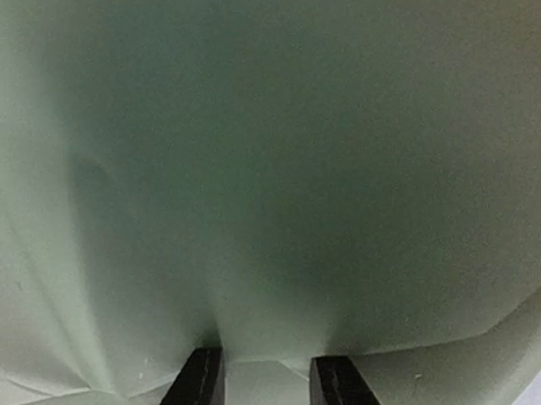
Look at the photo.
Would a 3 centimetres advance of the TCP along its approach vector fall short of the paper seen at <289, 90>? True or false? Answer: false
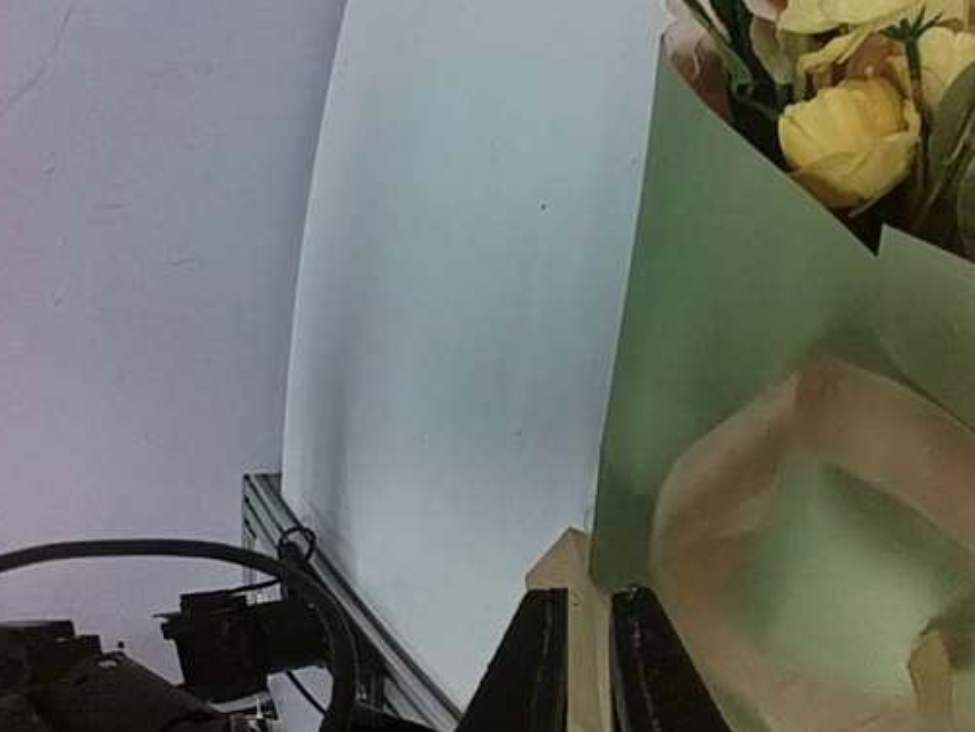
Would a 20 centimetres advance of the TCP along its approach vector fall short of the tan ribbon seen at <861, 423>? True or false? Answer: false
